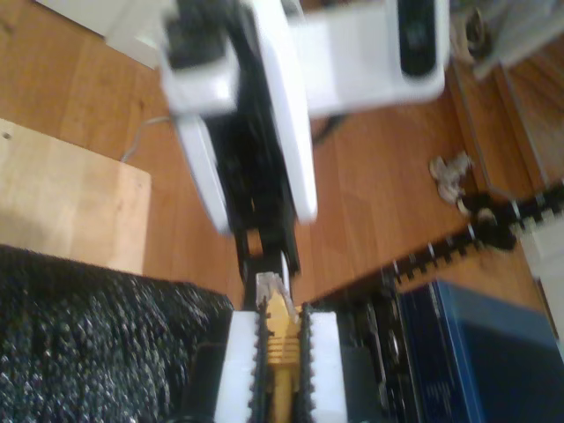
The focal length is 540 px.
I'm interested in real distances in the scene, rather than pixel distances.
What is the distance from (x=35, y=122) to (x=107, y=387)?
1479mm

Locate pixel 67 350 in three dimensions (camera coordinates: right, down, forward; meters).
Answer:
(-0.197, 0.126, 0.483)

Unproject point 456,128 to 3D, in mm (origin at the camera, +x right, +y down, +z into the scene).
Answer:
(1275, -618, 4105)

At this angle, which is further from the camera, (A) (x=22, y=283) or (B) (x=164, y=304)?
(B) (x=164, y=304)

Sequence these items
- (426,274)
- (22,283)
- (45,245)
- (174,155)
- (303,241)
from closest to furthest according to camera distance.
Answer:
(22,283), (426,274), (45,245), (174,155), (303,241)

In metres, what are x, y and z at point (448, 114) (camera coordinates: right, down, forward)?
(1.228, -0.729, 4.128)

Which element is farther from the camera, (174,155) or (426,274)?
(174,155)

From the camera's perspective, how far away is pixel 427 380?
0.49 meters

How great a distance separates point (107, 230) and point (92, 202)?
4.2 cm

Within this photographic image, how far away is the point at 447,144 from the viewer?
3854mm

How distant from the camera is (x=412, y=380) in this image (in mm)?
498

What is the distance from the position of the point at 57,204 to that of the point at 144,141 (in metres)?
1.39

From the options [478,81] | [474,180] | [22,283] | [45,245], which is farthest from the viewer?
[478,81]

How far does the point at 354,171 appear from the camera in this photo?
288.5 cm

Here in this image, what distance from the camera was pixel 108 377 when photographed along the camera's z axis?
49.8 cm

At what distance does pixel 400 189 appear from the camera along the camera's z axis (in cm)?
312.7

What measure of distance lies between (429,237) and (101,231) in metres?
2.65

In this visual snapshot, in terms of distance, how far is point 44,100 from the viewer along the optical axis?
1.80m

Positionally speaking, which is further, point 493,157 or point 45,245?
point 493,157

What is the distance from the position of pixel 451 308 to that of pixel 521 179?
3.83m

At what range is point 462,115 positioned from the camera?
407.1cm

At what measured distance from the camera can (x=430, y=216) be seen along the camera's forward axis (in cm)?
322.5

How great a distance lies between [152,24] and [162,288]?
5.908 feet
